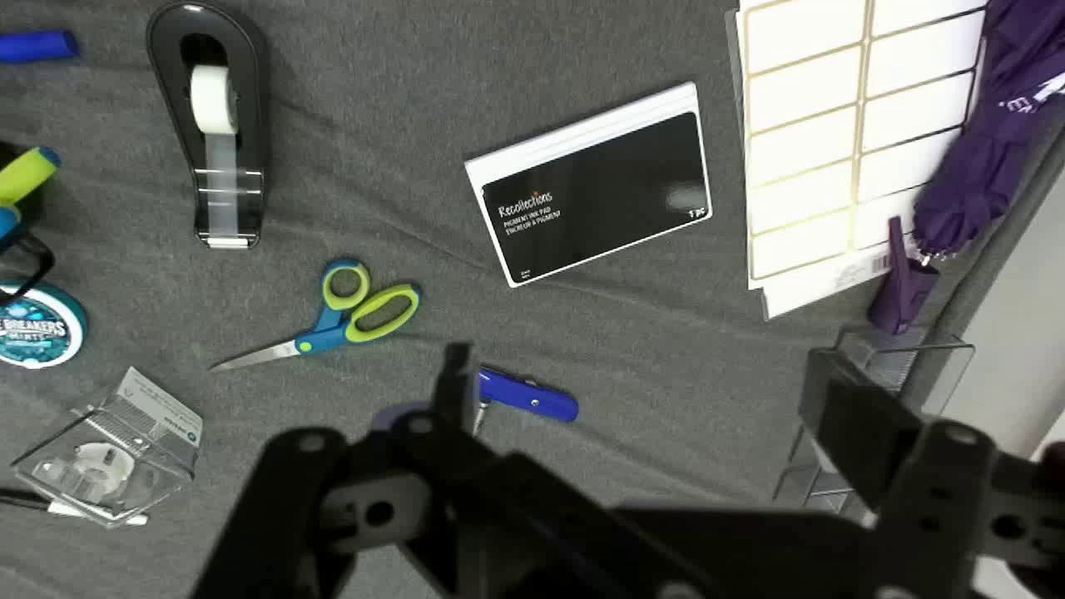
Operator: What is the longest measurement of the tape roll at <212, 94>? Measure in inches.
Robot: It comes to about 1.6 in.
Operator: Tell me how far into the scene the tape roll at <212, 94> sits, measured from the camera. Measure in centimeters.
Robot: Roughly 38.2 cm.
